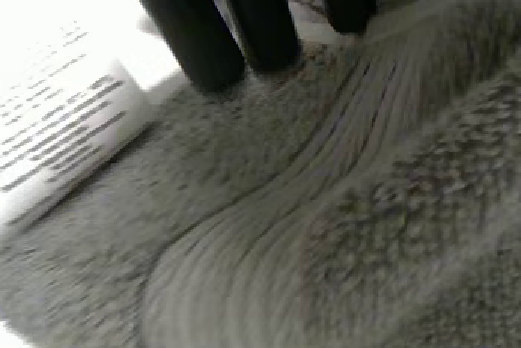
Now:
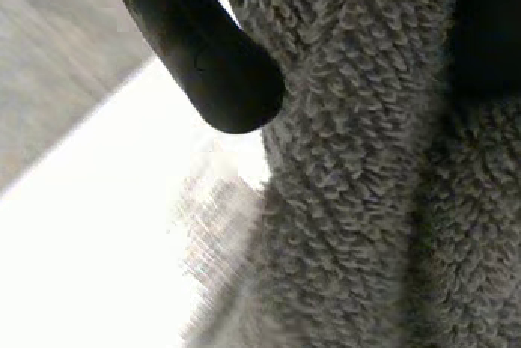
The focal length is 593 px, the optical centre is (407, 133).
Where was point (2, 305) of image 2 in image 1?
out of view
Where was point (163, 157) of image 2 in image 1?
[21, 20]
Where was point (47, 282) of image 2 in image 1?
out of view
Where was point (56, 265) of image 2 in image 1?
out of view
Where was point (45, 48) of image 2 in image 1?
out of view
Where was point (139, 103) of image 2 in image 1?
out of view
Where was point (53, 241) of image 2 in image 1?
out of view
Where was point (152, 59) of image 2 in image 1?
out of view
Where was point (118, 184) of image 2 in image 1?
out of view
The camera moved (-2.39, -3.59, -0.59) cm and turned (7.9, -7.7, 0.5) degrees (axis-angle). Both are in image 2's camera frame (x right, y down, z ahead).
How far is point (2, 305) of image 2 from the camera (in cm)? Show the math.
Same point in image 1: out of view, so can't triangulate
Estimated depth: about 40.3 cm
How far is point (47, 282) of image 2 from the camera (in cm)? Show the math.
Same point in image 1: out of view, so can't triangulate
Estimated depth: about 39.7 cm
